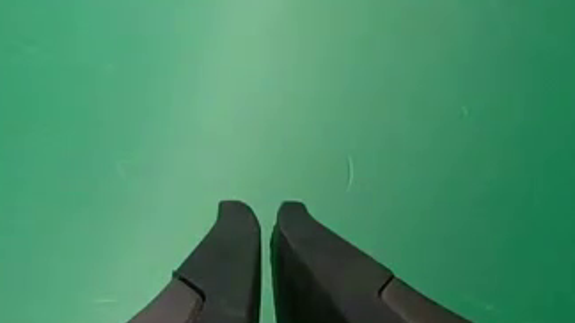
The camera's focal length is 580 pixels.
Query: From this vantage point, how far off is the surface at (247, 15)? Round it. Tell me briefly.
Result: 25 cm, roughly.
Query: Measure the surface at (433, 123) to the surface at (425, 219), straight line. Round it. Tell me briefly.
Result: Just about 4 cm.
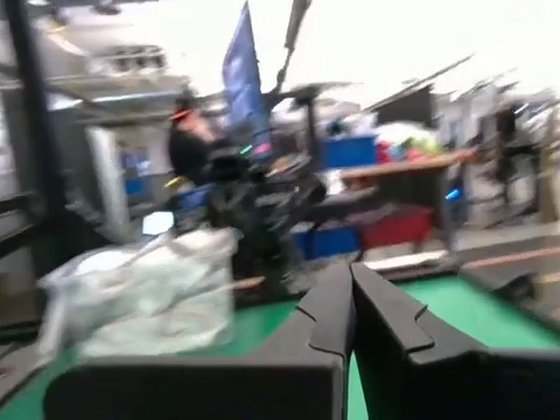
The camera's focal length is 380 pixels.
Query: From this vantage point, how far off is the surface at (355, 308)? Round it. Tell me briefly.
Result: 8 cm, roughly.
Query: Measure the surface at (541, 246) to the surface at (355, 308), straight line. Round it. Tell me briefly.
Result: Just about 387 cm.
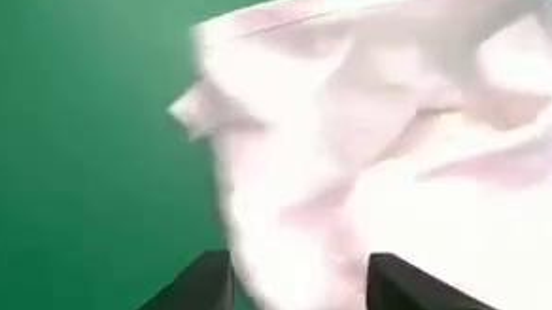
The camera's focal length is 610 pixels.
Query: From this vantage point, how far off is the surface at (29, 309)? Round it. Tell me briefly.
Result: 32 cm, roughly.
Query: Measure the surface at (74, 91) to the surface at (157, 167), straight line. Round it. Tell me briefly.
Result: Just about 6 cm.
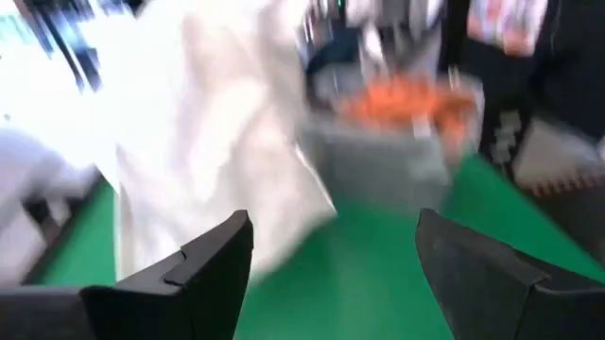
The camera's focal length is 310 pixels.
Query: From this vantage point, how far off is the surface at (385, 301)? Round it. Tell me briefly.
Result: 35 cm, roughly.
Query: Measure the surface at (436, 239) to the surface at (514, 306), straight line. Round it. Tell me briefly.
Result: Just about 3 cm.
